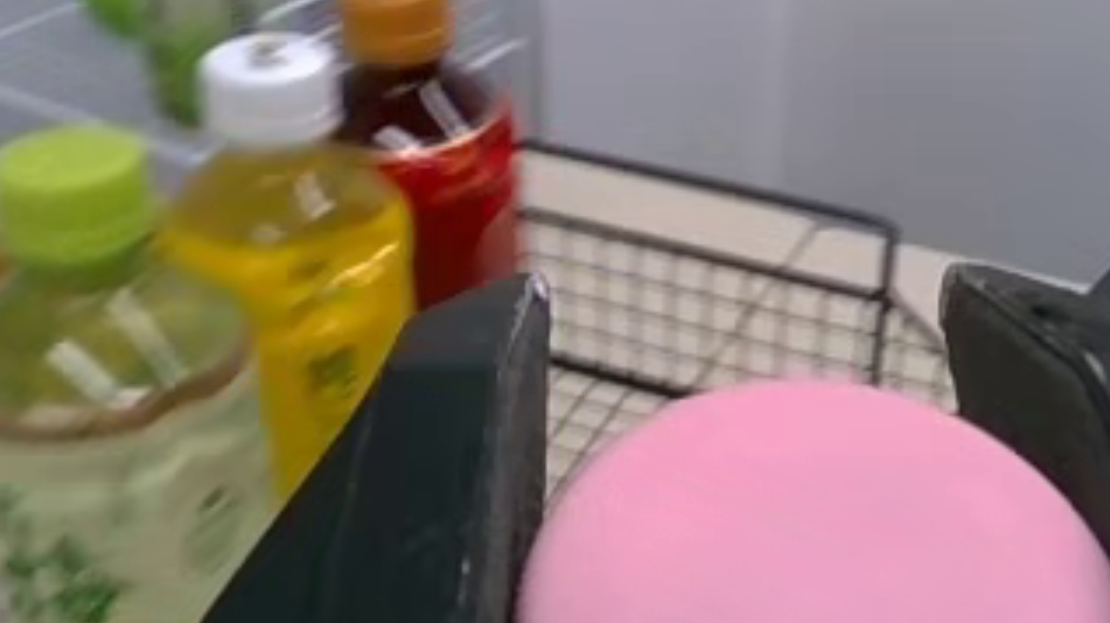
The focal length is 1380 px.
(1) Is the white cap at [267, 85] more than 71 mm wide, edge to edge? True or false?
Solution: false
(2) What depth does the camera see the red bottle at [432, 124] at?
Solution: 358 mm
